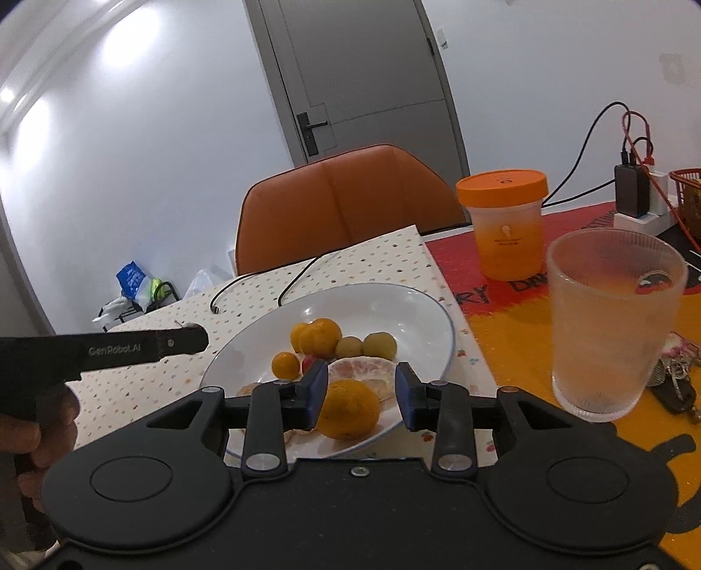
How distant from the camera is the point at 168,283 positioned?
1.785 m

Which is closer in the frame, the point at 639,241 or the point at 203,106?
the point at 639,241

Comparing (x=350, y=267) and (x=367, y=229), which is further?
(x=367, y=229)

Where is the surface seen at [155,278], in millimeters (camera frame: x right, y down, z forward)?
(-1314, -78, 1806)

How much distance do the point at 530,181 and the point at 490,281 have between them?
118mm

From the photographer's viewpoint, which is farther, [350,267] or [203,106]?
[203,106]

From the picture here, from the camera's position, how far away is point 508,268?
0.323 meters

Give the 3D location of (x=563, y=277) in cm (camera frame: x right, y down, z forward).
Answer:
(9.6, -0.6, 13.4)

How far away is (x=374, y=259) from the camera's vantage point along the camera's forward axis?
1.565 feet

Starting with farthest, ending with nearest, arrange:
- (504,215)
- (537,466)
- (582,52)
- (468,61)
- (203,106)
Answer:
(203,106), (468,61), (582,52), (504,215), (537,466)

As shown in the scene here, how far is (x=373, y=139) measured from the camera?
1529mm

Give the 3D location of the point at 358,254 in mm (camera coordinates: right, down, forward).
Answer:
(-3, -56, 504)

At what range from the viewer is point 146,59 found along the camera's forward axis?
123.1 cm

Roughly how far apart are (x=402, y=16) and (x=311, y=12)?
1.538 ft

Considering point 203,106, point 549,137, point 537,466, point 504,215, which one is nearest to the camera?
point 537,466

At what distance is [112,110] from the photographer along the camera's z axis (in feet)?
4.376

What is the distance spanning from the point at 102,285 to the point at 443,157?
93.84 inches

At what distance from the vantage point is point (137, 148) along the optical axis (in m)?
1.465

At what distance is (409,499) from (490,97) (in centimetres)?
136.6

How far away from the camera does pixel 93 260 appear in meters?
1.732

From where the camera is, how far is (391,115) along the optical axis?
1.476 metres

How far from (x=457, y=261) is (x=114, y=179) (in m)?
2.100

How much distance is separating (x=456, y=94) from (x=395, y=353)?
158.0 centimetres
